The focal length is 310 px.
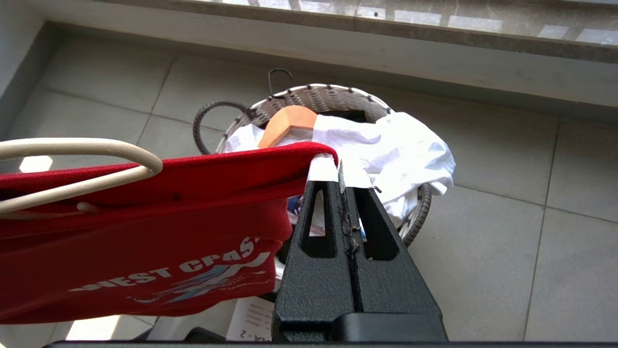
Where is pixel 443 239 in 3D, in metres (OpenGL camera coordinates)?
(0.326, -0.152, -0.774)

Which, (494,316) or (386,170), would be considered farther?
(494,316)

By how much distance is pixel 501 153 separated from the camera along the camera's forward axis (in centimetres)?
79.7

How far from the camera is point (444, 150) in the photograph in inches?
18.80

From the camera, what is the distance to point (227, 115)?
100.8 cm

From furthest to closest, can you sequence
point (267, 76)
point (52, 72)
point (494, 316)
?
point (52, 72) → point (267, 76) → point (494, 316)

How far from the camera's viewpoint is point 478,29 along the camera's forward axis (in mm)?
603

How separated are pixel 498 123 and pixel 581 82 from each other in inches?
7.40

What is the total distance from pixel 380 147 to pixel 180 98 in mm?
826

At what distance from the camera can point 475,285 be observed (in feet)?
2.404

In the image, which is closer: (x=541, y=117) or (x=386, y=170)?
(x=386, y=170)

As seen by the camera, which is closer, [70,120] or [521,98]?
[521,98]

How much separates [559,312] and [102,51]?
66.14 inches

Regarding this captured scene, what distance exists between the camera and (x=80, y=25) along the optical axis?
1.133 meters

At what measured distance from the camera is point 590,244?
2.321 feet

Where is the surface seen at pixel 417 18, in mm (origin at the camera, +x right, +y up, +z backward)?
(215, 330, -636)

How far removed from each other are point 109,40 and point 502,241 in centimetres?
150.1

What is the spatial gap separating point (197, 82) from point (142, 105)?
0.724 feet

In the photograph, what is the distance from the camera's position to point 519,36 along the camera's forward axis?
1.918 feet

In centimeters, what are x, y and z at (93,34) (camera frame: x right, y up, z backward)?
(-84.6, 55.5, -117.4)

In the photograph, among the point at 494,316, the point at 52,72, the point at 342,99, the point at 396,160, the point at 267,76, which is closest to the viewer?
the point at 396,160

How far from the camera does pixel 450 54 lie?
0.698 m

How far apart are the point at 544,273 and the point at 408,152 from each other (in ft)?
1.694
